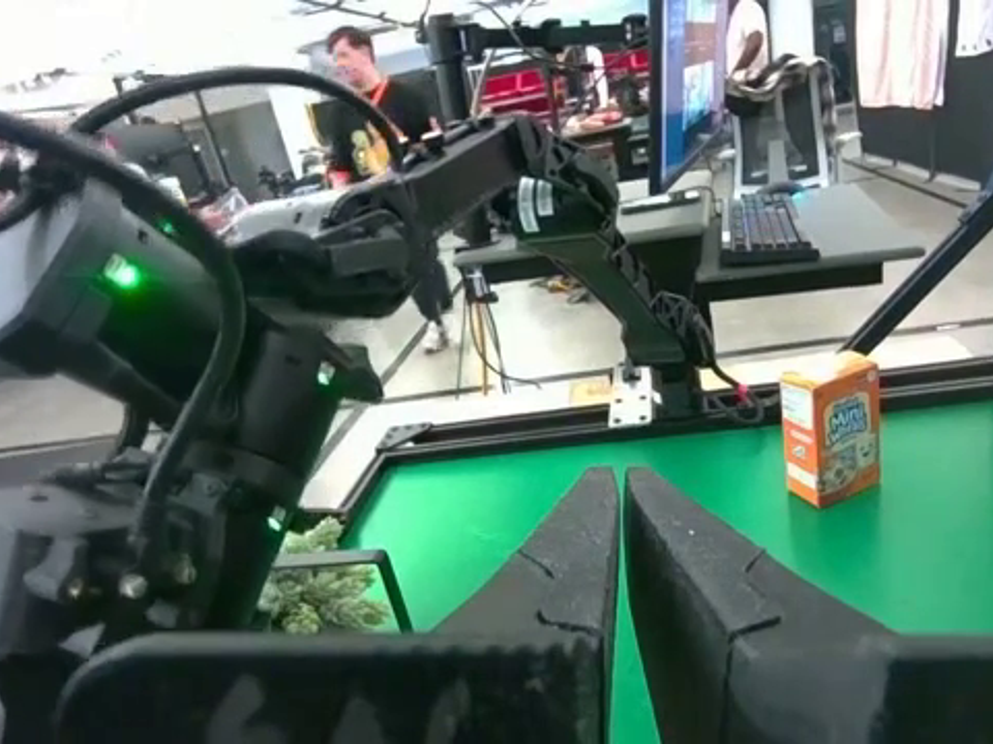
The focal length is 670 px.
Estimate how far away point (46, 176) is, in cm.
21.3
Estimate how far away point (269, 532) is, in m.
0.253
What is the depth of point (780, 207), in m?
1.369
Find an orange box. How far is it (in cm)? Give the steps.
Pixel: (830, 393)
Edges: (829, 360), (829, 505)
Size in the image = 505 - 360 = 145 px
Actual size ≈ 13.2 cm
Distance = focal length * actual size / size in the image = 670 * 13.2 / 145 = 61.0 cm
